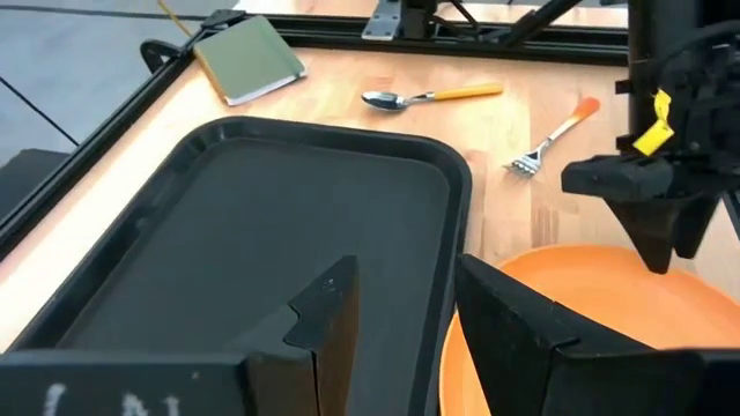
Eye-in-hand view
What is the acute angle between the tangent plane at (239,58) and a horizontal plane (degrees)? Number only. 7
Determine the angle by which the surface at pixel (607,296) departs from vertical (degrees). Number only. 85
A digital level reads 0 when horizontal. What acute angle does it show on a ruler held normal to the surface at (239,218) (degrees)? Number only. 89
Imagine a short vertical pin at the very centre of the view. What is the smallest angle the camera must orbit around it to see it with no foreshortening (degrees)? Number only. 52
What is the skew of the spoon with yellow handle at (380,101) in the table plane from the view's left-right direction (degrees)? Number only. 5
